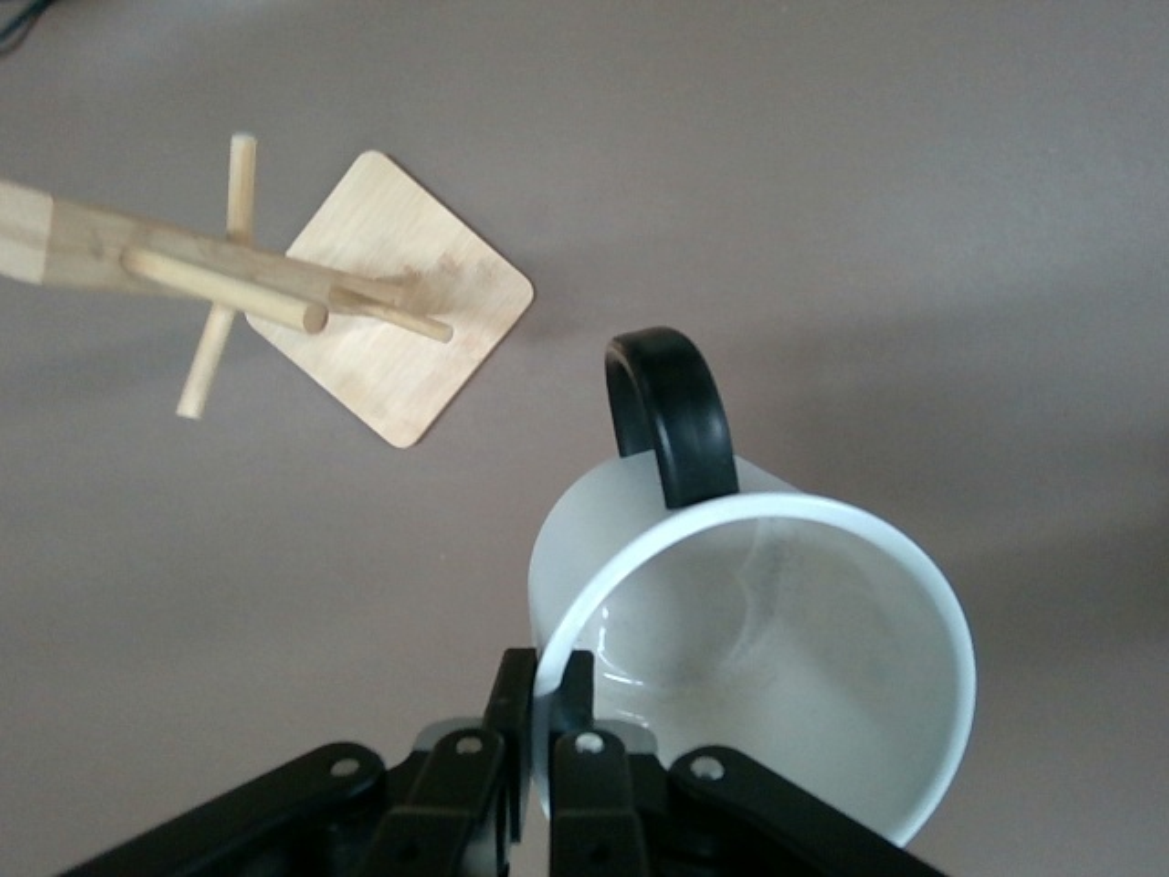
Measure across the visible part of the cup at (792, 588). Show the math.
Physical span ≈ 10.4 cm
Opposite edges: (546, 518), (971, 640)
Apparent span = √((971 - 546)² + (640 - 518)²) = 442 px
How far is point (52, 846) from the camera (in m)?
0.613
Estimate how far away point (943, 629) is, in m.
0.152
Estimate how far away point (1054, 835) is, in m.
0.572
